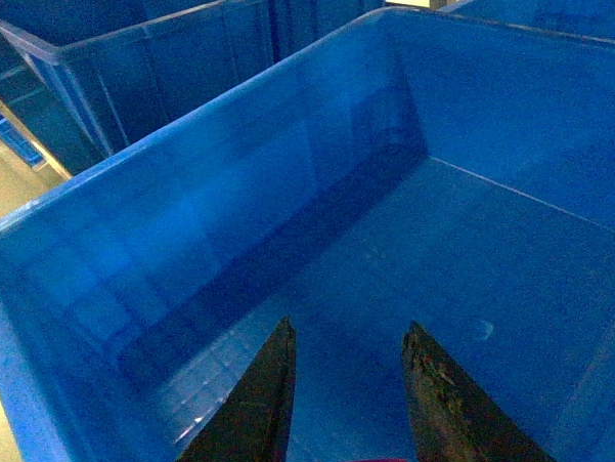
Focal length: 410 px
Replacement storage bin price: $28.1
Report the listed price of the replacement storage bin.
$28.1
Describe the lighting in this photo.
The light is uneven, with brighter areas on the left and a dim, shadowed area toward the right.
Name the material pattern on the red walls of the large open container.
The walls are blue, not red, and look plain.
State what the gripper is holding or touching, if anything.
The gripper doesn't appear to be holding anything, as there is only a gap between its two dark fingers.
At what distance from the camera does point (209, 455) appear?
around 6.1 cm
